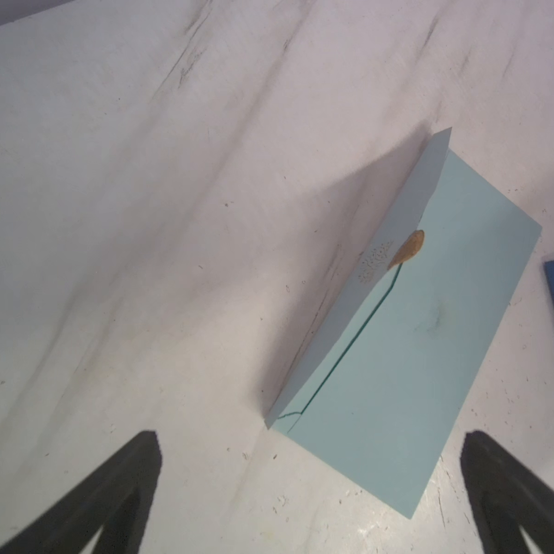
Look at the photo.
Laying a cloth over one half of the frame, right or left, which half leaves the pale green envelope covered?

right

If a curtain were drawn across the photo starting from the right edge, would the pale green envelope be hidden before the centre is?

yes

